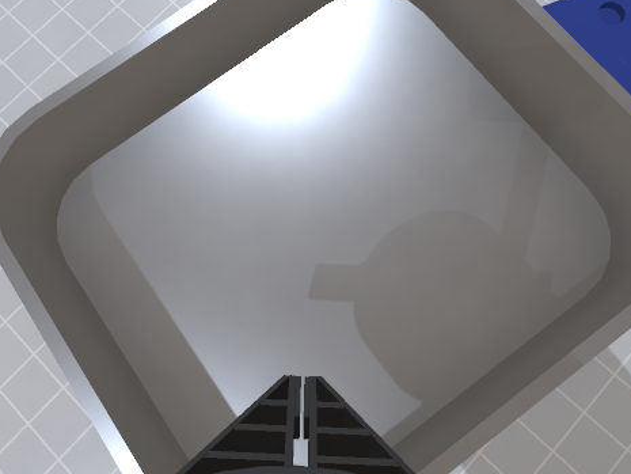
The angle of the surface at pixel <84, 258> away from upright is 90 degrees.
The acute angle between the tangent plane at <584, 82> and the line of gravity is 1 degree.
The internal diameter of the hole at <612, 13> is 16 millimeters.
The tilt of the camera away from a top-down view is 13 degrees.
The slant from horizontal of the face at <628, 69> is 0 degrees.
